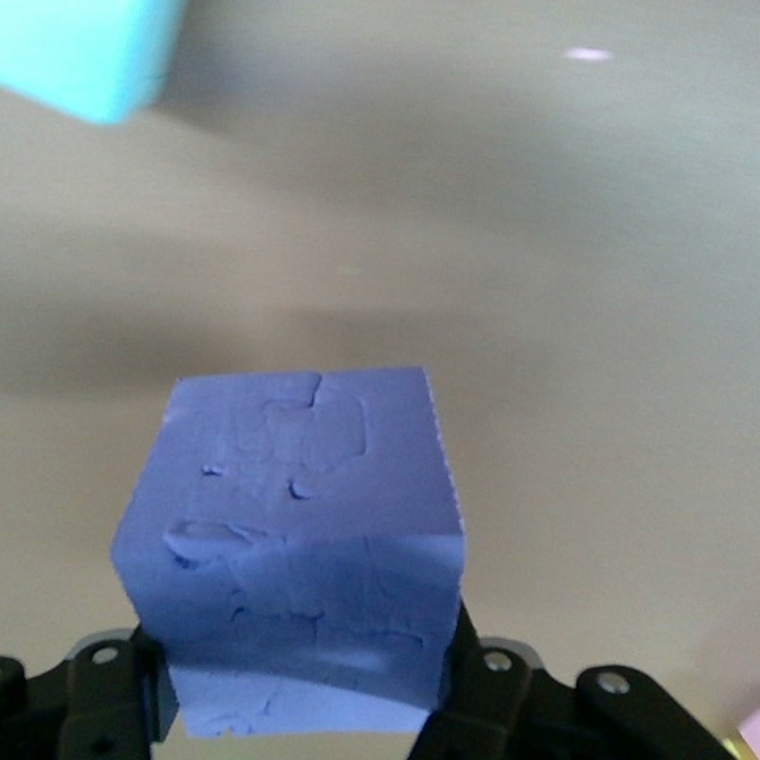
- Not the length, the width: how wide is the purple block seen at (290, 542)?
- 62 mm.
